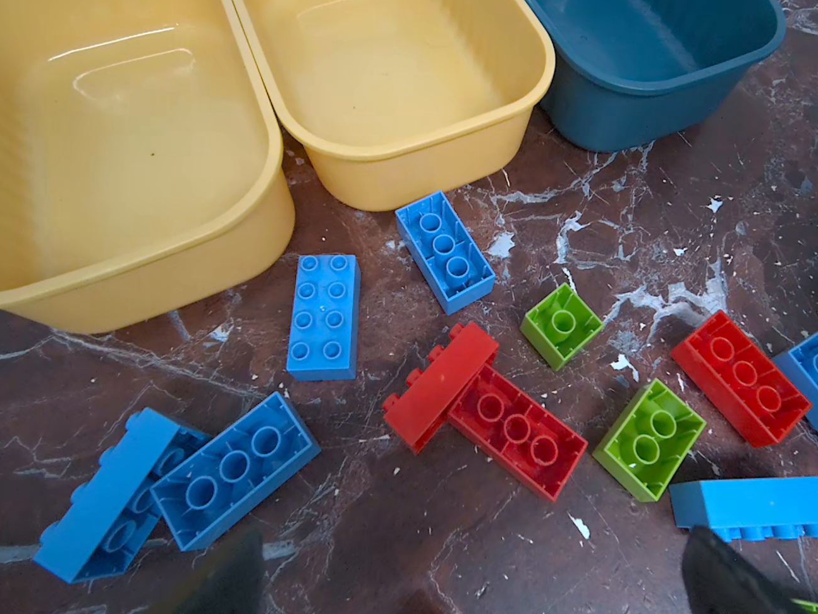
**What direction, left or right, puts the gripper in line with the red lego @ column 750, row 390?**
right

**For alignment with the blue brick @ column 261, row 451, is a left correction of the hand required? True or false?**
True

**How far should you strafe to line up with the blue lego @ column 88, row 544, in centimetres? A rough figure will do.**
15 left

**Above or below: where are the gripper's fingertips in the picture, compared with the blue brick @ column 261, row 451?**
Below

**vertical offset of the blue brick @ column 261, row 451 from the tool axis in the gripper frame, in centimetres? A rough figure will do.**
6 down

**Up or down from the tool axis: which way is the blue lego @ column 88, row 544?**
down

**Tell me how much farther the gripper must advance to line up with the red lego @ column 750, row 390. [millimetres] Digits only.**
126

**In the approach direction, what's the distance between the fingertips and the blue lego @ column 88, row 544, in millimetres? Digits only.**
55

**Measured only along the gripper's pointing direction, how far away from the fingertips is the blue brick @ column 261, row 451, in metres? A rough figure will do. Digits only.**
0.09

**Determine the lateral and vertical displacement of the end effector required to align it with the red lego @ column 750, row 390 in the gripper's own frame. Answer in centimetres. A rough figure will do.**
15 right, then 5 down

